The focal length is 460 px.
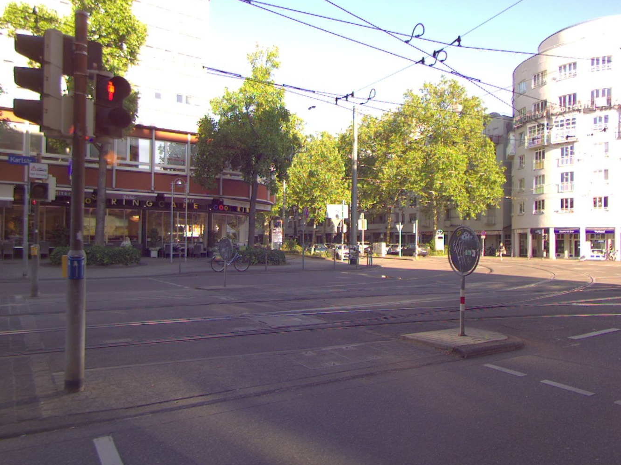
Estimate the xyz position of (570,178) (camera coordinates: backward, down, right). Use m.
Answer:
(-51.85, -5.71, 28.29)

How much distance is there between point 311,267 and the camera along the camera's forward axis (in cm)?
2383

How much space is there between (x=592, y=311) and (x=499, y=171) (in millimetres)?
49822

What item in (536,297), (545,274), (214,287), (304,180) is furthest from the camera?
(304,180)

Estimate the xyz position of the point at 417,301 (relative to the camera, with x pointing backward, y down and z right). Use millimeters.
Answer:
(-10708, 1520, 2421)

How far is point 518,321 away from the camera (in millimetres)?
8090

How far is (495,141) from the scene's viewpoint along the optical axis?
67.4 metres

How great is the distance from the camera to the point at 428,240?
73.2 metres

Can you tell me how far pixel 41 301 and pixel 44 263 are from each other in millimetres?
13514

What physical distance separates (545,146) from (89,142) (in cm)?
5821

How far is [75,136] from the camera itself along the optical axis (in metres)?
4.02

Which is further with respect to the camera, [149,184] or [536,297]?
[149,184]

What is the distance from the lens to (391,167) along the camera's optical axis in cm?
5781

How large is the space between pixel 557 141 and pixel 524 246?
1212 cm

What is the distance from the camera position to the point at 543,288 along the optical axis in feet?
46.2

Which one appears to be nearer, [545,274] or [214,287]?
[214,287]

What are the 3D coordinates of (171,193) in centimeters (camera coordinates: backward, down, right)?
(-2857, -235, -881)

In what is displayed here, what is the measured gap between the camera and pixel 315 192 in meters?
38.6

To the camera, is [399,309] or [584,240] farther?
[584,240]

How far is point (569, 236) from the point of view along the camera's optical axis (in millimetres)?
54651

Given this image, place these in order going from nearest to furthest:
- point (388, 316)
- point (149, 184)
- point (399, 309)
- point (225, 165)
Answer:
point (388, 316) < point (399, 309) < point (149, 184) < point (225, 165)

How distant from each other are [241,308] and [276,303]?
103cm

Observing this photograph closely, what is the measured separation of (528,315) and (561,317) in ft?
1.80
